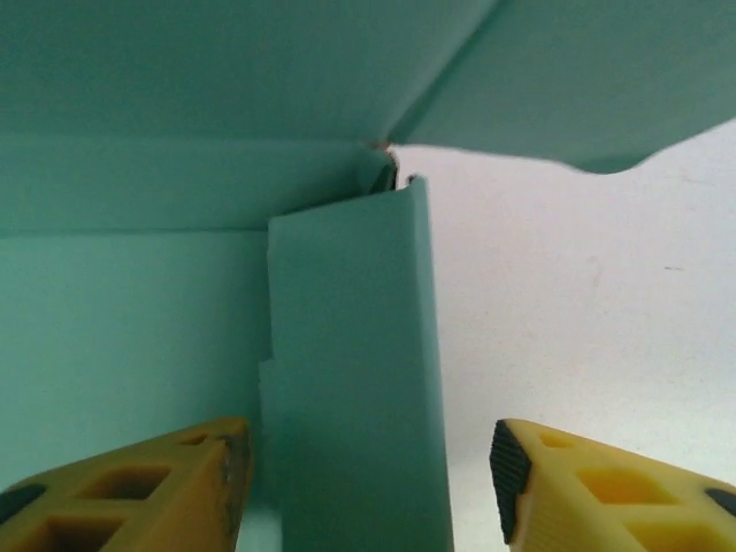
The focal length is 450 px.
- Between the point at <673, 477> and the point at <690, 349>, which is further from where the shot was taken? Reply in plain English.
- The point at <690, 349> is deeper.
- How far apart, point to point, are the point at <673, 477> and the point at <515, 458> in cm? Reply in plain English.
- They're about 2.5 cm apart.
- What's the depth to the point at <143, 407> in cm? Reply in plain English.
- The depth is 10.9 cm.
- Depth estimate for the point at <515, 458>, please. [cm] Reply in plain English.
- Approximately 8.4 cm.
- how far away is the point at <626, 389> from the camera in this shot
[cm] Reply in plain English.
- Close to 14.0 cm.
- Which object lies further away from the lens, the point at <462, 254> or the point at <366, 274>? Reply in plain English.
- The point at <462, 254> is more distant.
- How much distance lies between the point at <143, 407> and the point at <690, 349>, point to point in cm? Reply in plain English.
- 16.6 cm
